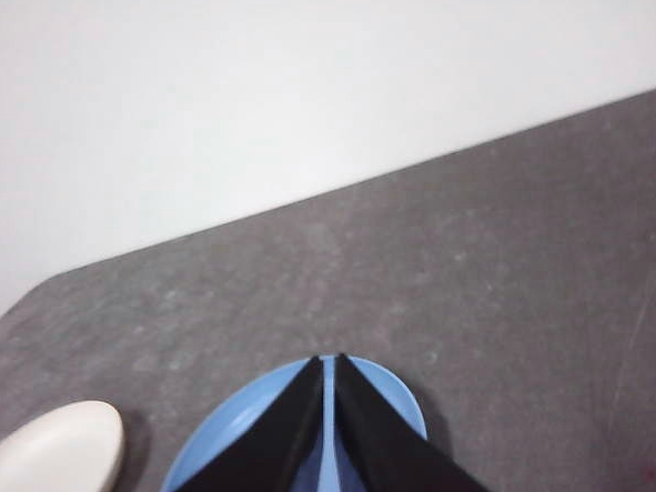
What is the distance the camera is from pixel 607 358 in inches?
13.54

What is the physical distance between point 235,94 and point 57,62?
27.5cm

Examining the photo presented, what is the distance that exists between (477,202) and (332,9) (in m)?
0.318

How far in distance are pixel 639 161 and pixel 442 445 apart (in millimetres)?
392

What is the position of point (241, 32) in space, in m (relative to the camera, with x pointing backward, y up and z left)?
(-0.694, 0.293, 0.119)

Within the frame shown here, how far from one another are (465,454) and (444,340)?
0.112m

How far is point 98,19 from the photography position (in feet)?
2.342

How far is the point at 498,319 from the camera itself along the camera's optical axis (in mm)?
416

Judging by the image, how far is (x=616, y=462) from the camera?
0.283 meters

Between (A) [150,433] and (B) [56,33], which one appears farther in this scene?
(B) [56,33]

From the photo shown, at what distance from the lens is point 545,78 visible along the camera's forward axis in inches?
26.41

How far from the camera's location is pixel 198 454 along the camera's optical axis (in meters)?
0.393

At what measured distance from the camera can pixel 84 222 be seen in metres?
0.903

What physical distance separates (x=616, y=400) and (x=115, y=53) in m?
0.747

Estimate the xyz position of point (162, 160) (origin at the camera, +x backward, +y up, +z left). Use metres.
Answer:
(-0.816, 0.139, 0.269)

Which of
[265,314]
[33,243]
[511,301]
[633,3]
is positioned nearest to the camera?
[511,301]

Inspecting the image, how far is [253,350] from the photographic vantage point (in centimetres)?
51.4

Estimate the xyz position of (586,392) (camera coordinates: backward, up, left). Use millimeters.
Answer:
(-328, -96, -169)

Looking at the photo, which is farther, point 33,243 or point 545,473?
point 33,243

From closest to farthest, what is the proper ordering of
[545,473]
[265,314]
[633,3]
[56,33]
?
[545,473] → [265,314] → [633,3] → [56,33]

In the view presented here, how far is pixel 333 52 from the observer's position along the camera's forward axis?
690 millimetres

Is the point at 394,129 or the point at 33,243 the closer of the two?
the point at 394,129

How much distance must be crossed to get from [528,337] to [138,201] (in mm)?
694
